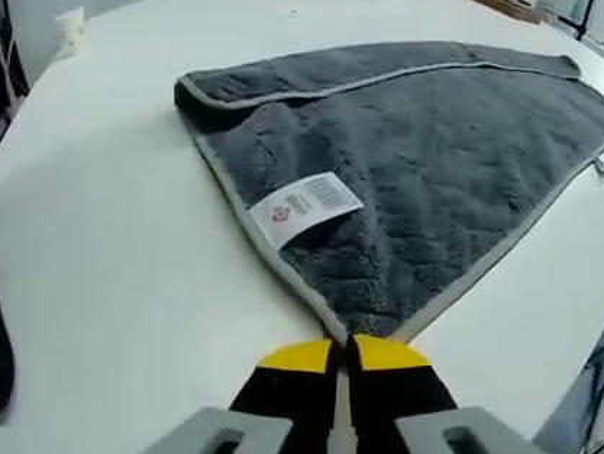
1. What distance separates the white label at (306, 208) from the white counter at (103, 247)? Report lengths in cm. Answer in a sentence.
Going straight from the white label at (306, 208) to the white counter at (103, 247) covers 12.5cm.
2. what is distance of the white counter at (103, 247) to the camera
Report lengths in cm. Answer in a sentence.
The depth at the white counter at (103, 247) is 15.7cm.
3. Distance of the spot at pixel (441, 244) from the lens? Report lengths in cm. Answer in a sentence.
The range from the camera to the spot at pixel (441, 244) is 15.4cm.
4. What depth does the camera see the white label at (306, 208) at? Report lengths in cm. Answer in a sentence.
Looking through the camera, the white label at (306, 208) is about 15.4cm away.
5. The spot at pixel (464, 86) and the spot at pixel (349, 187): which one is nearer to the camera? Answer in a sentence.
Between the spot at pixel (349, 187) and the spot at pixel (464, 86), the nearer to the camera turns out to be the spot at pixel (349, 187).
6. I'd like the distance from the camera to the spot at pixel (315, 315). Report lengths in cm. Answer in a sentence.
From the viewpoint of this photo, the spot at pixel (315, 315) is 13.8cm away.
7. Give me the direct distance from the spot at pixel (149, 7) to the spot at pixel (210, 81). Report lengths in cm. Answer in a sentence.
The distance of the spot at pixel (149, 7) from the spot at pixel (210, 81) is about 70.2cm.
